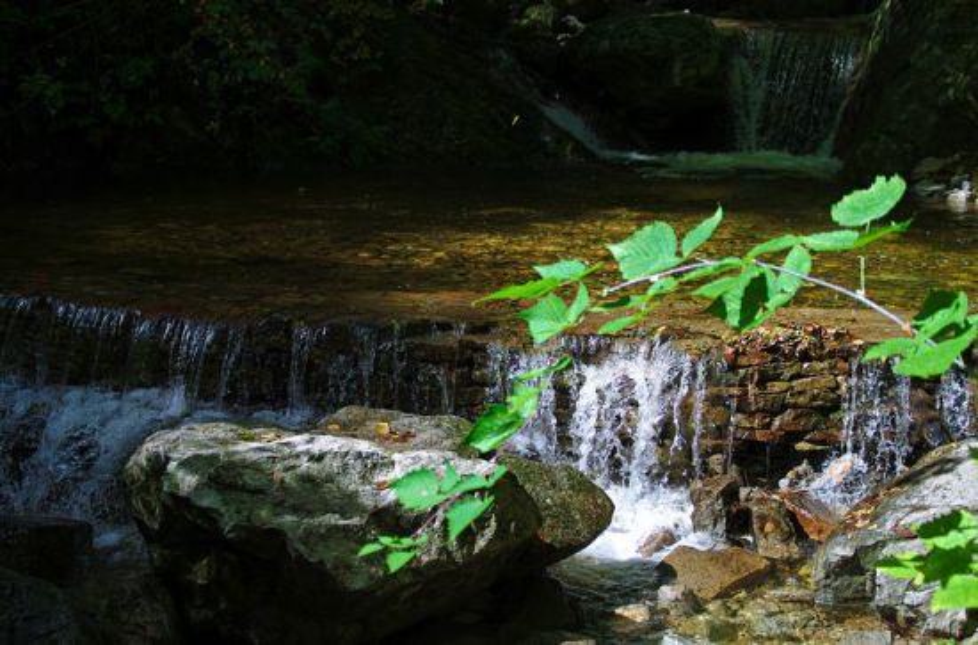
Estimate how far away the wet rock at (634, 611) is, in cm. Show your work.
Endpoints: (613, 613), (651, 609)
Real size ≈ 14.8 cm
Size in the image = sqrt((651 - 613)^2 + (613 - 609)^2) = 38 px
Focal length ≈ 1130 px
Depth = focal length * real size / size in the image = 1130 * 14.8 / 38 = 440.1 cm
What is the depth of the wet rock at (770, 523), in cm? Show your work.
Endpoints: (758, 488), (779, 560)
Real size ≈ 33.0 cm
Size in the image = sqrt((779 - 758)^2 + (560 - 488)^2) = 75 px
Depth = focal length * real size / size in the image = 1130 * 33.0 / 75 = 497.2 cm
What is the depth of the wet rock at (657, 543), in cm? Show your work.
Endpoints: (637, 551), (674, 531)
Real size ≈ 18.7 cm
Size in the image = sqrt((674 - 637)^2 + (551 - 531)^2) = 42 px
Depth = focal length * real size / size in the image = 1130 * 18.7 / 42 = 503.1 cm
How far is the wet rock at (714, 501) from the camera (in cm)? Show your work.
Endpoints: (719, 474), (719, 536)
Real size ≈ 28.1 cm
Size in the image = 536 - 474 = 62 px
Depth = focal length * real size / size in the image = 1130 * 28.1 / 62 = 512.1 cm
